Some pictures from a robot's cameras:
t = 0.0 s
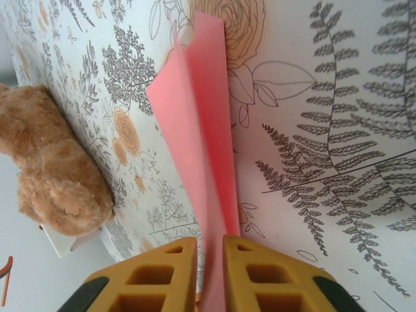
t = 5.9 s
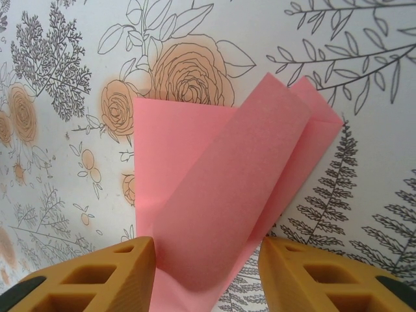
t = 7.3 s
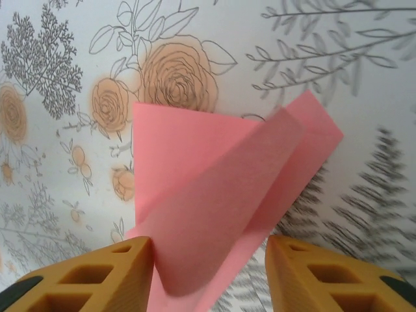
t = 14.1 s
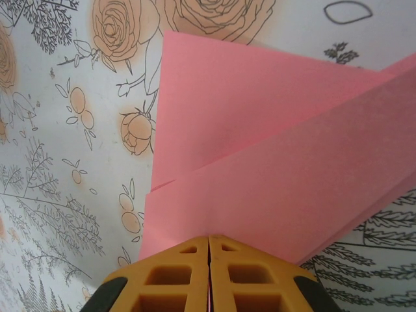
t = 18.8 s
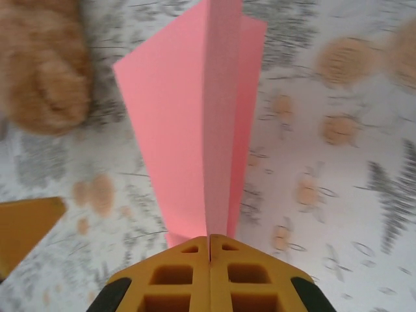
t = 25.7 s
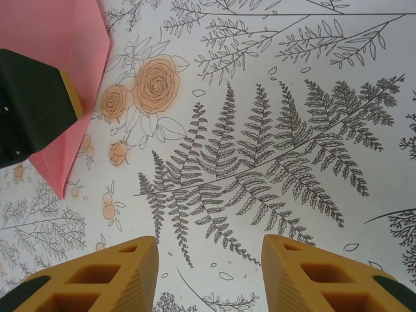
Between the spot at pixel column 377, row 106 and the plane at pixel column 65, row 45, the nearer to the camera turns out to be the spot at pixel column 377, row 106.
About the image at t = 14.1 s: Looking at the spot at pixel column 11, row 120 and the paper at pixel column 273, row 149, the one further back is the spot at pixel column 11, row 120.
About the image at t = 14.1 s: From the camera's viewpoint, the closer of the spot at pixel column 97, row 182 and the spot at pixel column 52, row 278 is the spot at pixel column 97, row 182.
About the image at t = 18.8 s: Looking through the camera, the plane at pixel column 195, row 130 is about 10 cm away.
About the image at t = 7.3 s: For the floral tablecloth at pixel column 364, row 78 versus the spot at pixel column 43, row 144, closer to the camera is the floral tablecloth at pixel column 364, row 78.
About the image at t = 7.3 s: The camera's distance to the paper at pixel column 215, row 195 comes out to 9 cm.
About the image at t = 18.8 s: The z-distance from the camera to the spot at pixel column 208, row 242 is 8 cm.
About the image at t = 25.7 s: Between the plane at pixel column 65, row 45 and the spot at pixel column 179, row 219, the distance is 18 cm.
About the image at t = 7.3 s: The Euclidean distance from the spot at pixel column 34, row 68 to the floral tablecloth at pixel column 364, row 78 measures 17 cm.
